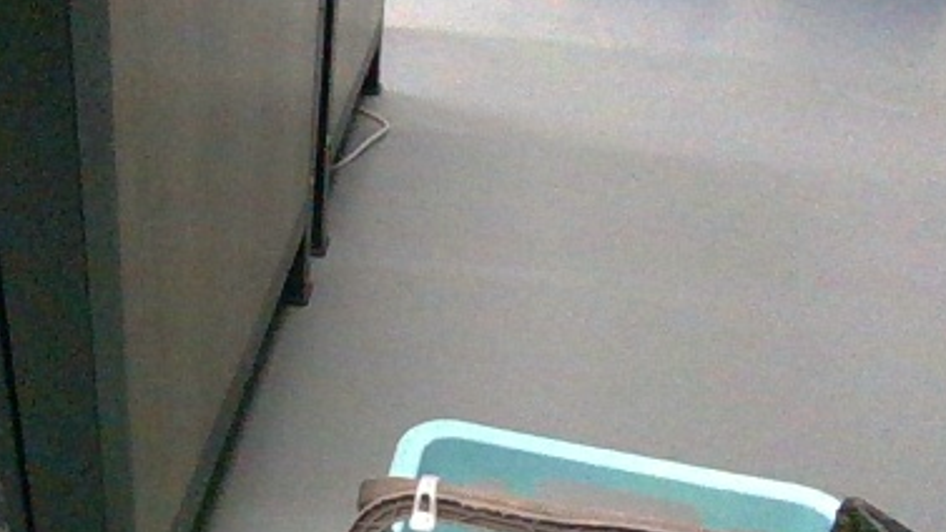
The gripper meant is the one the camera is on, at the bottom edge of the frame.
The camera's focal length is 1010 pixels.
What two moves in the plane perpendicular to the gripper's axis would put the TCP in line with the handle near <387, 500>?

Right 1.7 centimeters / down 23.8 centimeters.

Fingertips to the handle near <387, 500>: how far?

36.8 centimeters.

